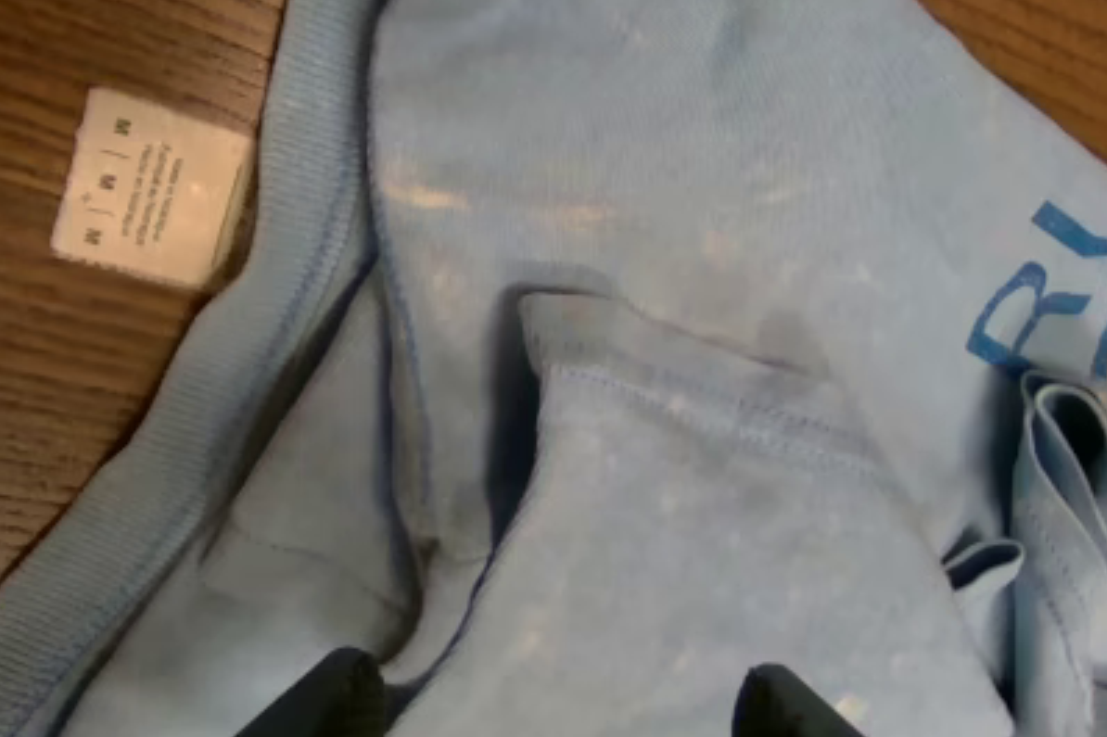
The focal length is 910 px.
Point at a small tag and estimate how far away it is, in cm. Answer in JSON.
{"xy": [162, 165], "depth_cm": 14.0}
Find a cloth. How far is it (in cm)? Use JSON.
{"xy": [799, 387], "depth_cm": 18.1}
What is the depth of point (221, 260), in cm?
14.8
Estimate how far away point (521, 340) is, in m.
0.154
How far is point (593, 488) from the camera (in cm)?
15.5
